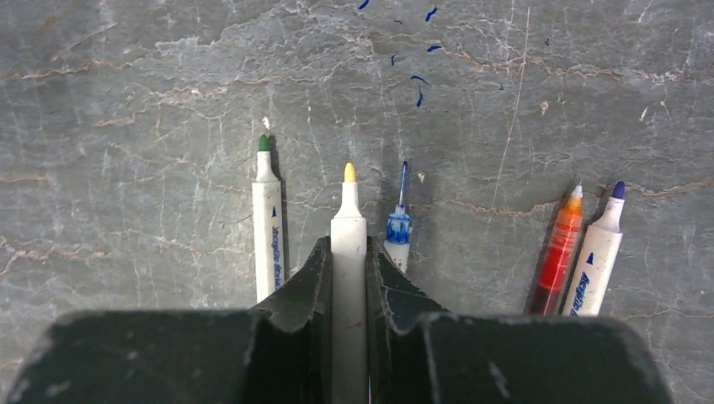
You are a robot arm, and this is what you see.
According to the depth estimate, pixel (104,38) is 0.16 m from the camera.
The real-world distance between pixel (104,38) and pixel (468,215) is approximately 0.18 m.
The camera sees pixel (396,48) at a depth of 0.15 m.
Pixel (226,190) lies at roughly 0.17 m from the camera.
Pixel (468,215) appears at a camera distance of 0.16 m.
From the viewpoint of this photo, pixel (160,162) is 0.17 m away.
